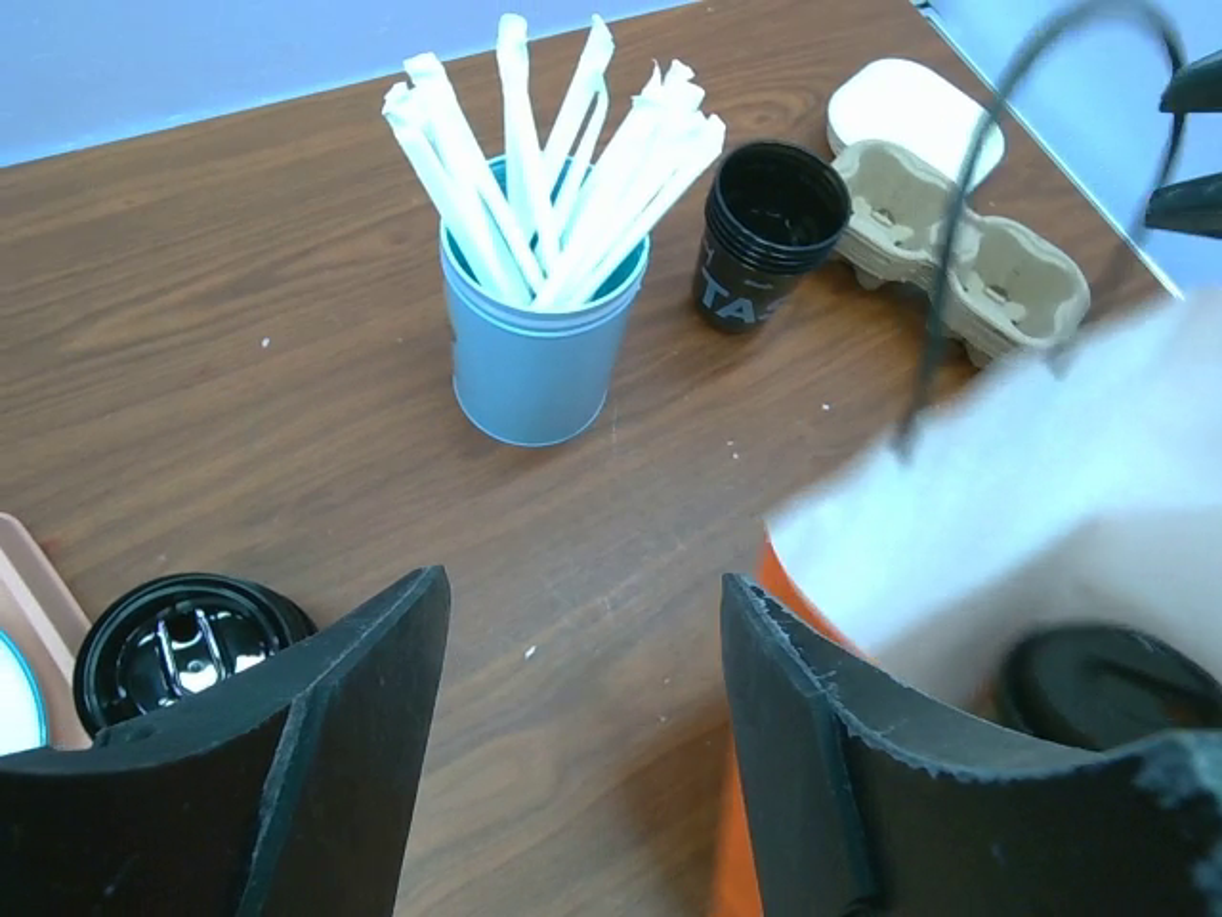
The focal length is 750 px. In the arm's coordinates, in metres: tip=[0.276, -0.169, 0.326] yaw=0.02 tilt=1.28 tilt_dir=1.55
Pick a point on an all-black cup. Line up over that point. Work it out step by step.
All-black cup: at (778, 201)
Spot straight below the gripper: (530, 735)
Error right in the image: about 0.152 m
Error up in the image: about 0.343 m
Image right, in the arm's axes = (cos(yaw), sin(yaw)) = (cos(0.02), sin(0.02)) = (1.000, 0.020)
Image up, in the arm's axes = (-sin(yaw), cos(yaw)) = (-0.020, 1.000)
Move = error right * image right + error up * image up = 0.152 * (1.000, 0.020) + 0.343 * (-0.020, 1.000) = (0.145, 0.346) m
Goal = tip + move = (0.276, -0.169) + (0.145, 0.346) = (0.421, 0.177) m
Distance to move = sqrt(0.145^2 + 0.346^2) = 0.375 m
Lined up to begin with (within 0.02 m)? 0.375 >= 0.02, so no
